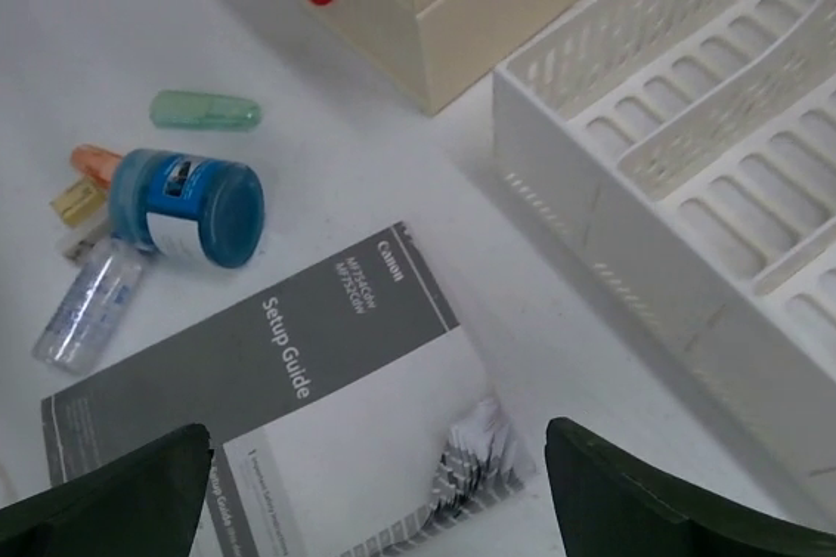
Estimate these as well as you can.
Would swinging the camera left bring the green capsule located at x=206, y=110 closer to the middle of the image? yes
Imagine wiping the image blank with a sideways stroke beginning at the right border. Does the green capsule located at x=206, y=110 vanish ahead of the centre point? no
